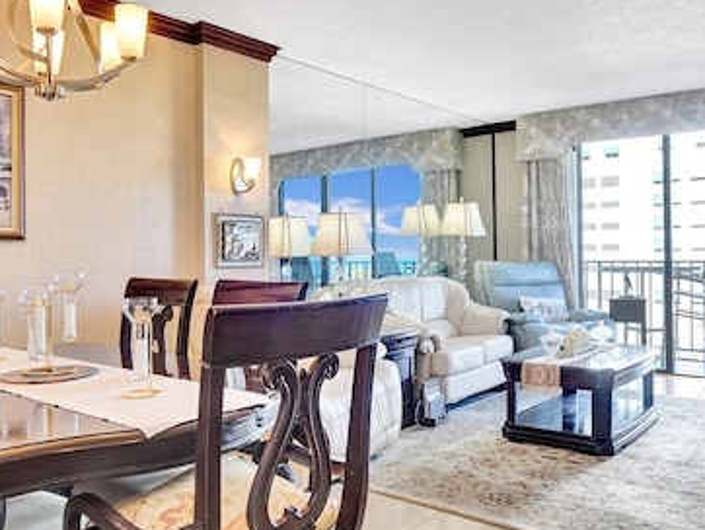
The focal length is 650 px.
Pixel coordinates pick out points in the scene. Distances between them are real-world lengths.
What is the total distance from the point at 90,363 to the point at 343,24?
2.67 metres

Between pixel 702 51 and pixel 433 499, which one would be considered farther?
pixel 702 51

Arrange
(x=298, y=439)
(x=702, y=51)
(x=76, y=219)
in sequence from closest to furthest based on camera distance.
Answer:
(x=298, y=439)
(x=76, y=219)
(x=702, y=51)

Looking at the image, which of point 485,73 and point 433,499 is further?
point 485,73

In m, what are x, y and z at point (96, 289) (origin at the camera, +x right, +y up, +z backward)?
(-1.46, -0.13, -3.75)

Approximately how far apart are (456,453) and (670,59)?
130 inches

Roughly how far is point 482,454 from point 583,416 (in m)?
0.93

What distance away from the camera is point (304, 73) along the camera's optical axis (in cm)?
512

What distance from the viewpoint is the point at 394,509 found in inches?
117

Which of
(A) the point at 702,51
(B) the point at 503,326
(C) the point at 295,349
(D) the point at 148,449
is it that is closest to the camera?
(C) the point at 295,349

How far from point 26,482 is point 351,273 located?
19.1ft

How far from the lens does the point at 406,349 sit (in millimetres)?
4150

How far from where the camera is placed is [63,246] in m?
3.59

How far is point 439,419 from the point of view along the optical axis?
435 cm

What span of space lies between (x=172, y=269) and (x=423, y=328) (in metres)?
1.70

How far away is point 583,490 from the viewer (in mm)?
3105

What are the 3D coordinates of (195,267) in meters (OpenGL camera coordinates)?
(-1.02, -0.01, -4.26)

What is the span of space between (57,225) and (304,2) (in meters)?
1.85

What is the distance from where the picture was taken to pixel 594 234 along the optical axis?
6.62 meters

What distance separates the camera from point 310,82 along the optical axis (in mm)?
5361

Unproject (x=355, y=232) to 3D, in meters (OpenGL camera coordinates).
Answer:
(0.02, 0.23, -4.53)

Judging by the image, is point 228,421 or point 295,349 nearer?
point 295,349

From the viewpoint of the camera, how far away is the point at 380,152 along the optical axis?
750cm
